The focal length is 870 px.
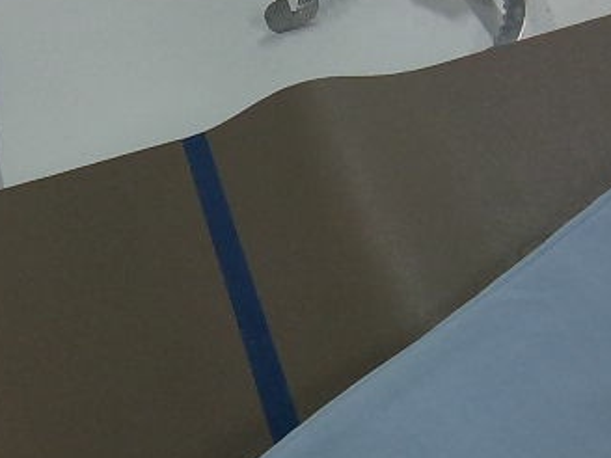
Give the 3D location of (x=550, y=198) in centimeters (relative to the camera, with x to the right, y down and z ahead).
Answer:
(9.0, -1.1, 33.0)

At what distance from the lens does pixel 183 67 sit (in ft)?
1.789

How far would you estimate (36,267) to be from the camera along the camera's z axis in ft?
1.080

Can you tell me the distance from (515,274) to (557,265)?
0.015 metres

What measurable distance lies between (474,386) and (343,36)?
32.0 centimetres

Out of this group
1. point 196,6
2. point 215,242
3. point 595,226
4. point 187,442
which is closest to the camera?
point 187,442

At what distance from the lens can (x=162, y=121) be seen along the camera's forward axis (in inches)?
20.42

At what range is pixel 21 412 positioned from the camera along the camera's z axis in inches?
11.52

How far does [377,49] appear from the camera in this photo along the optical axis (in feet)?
1.769

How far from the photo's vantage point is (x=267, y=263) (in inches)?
12.66

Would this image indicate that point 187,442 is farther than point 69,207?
No

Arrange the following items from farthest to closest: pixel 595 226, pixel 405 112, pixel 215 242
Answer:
pixel 405 112
pixel 215 242
pixel 595 226

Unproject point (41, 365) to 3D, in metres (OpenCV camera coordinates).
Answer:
(-0.095, 0.049, 0.303)

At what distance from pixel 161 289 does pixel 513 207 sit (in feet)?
0.440

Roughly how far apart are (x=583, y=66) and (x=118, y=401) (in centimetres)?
23.0

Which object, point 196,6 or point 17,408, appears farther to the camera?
point 196,6

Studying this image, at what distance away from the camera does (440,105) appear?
1.186 ft

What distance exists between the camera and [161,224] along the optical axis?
0.337 meters

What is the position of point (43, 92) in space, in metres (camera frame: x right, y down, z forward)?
(-0.164, -0.086, 0.542)

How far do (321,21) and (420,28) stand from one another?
6.2 centimetres

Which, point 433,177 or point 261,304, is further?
point 433,177

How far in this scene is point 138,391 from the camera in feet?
0.965

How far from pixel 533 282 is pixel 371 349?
59 millimetres
